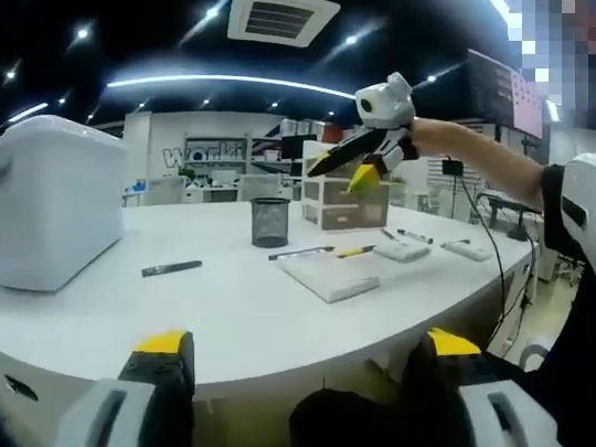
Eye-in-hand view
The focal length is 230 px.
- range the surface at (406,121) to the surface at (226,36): 3.17 metres.
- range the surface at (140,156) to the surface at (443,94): 6.39 metres.
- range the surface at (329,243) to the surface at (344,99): 5.01 metres.
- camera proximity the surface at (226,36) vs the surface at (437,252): The surface at (437,252).
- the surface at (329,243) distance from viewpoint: 0.52 metres.
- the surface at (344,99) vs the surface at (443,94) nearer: The surface at (443,94).
